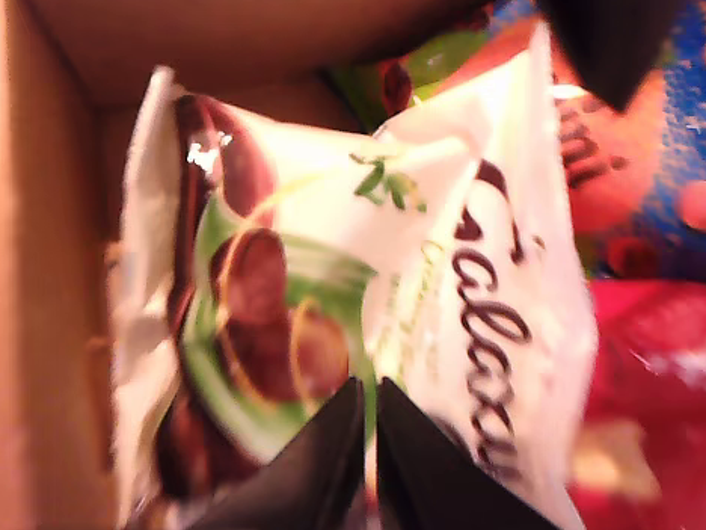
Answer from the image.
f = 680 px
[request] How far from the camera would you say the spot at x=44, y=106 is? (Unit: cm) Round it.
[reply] 17 centimeters.
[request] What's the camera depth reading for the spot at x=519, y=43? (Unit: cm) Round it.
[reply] 18 centimeters.
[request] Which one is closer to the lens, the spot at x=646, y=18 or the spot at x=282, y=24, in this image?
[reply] The spot at x=646, y=18.
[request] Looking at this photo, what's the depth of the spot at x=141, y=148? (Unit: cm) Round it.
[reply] 17 centimeters.
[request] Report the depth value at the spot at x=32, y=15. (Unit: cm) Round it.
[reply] 16 centimeters.
